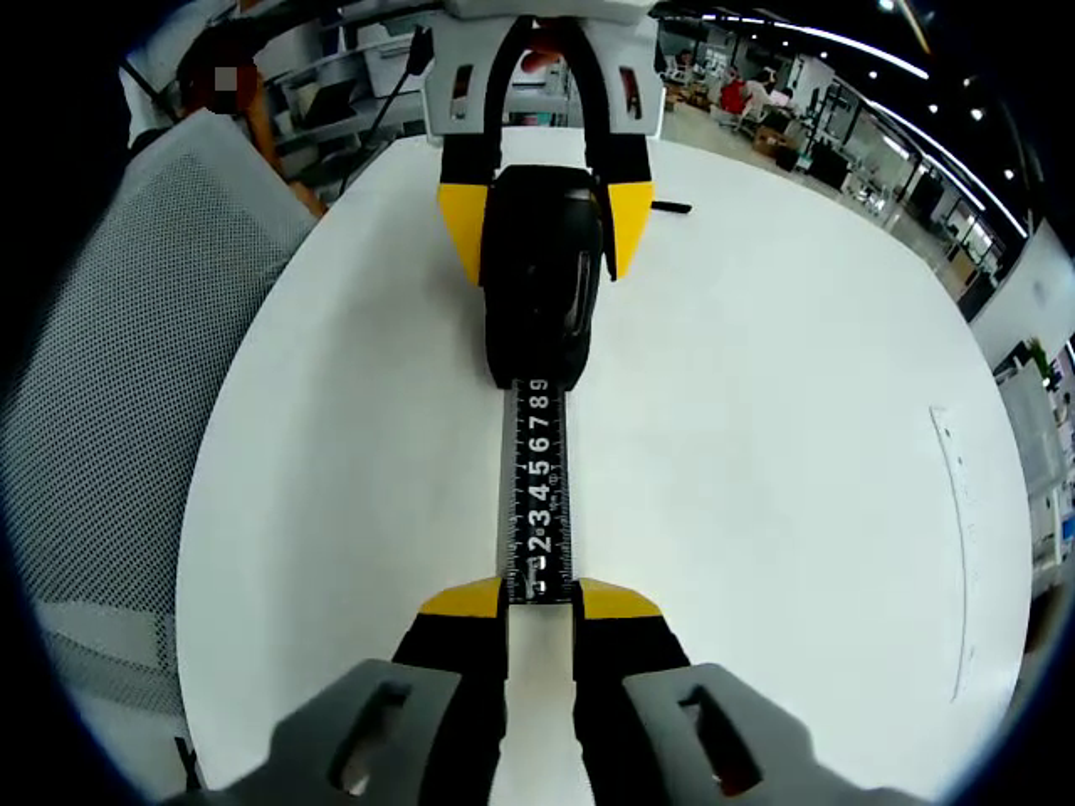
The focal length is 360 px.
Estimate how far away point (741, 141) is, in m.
2.740
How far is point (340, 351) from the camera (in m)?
0.174
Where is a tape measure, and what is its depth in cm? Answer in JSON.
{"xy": [540, 502], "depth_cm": 13.0}
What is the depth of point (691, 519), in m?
0.138
